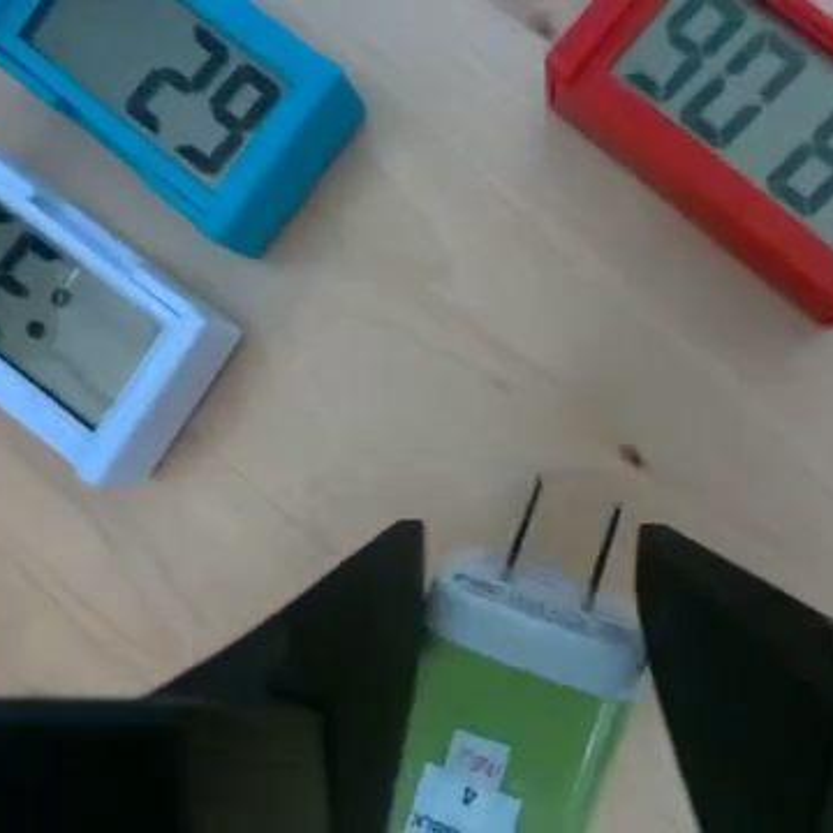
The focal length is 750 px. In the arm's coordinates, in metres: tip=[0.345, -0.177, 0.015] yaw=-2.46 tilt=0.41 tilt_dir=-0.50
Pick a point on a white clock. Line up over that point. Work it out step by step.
White clock: pixel (35, 301)
Spot straight below the gripper: (527, 554)
Error right in the image ~ -0.085 m
Error up in the image ~ 0.042 m
Image right, in the arm's axes = (cos(yaw), sin(yaw)) = (cos(-2.46), sin(-2.46)) = (-0.777, -0.630)
Image up, in the arm's axes = (-sin(yaw), cos(yaw)) = (0.630, -0.777)
Move = error right * image right + error up * image up = -0.085 * (-0.777, -0.630) + 0.042 * (0.630, -0.777) = (0.093, 0.021) m
Goal = tip + move = (0.345, -0.177) + (0.093, 0.021) = (0.438, -0.156) m
Length of the move = sqrt(0.093**2 + 0.021**2) = 0.095 m
Lined up to begin with (within 0.02 m)? 0.095 >= 0.02, so no
